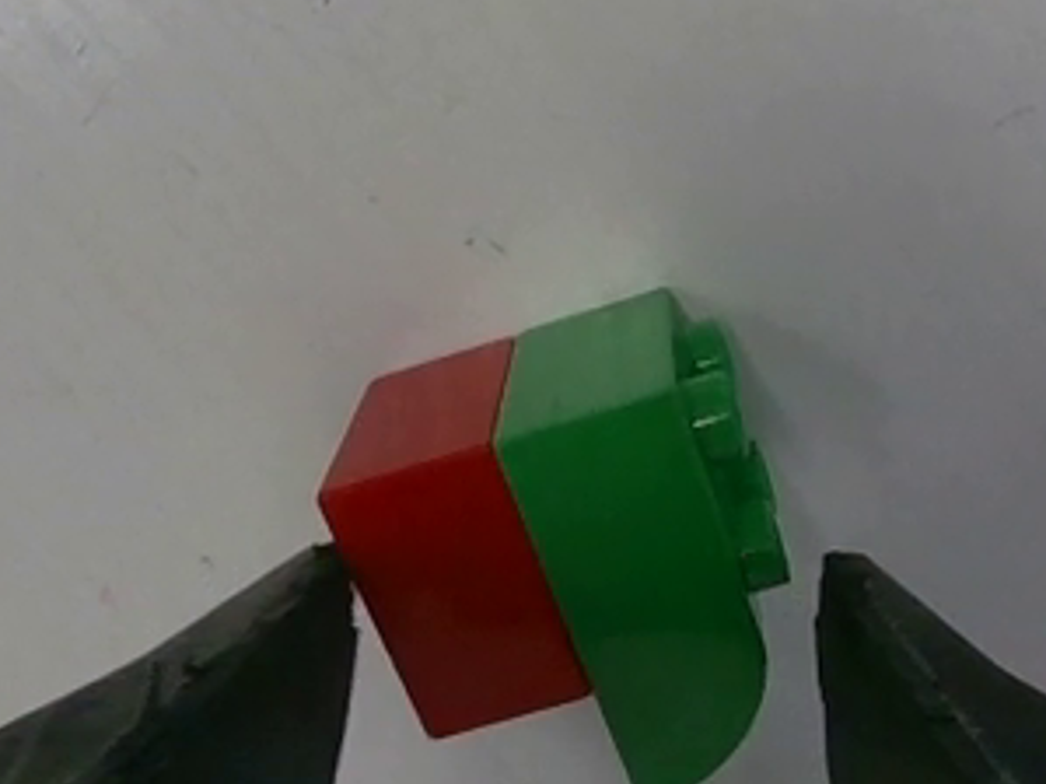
Operator: To pick up the green lego at [638, 474], how wide is it across? A rough figure will do. Answer in a sentence.
Robot: My estimate is 24 millimeters.
Operator: How far away does the green lego at [638, 474] sit from the point where this was shot? A rough figure will do. Tell me briefly.
Robot: 133 millimeters, roughly.
Operator: Okay, and how long is the green lego at [638, 474]? A rough figure will do. Tell me briefly.
Robot: Best guess, 50 millimeters.
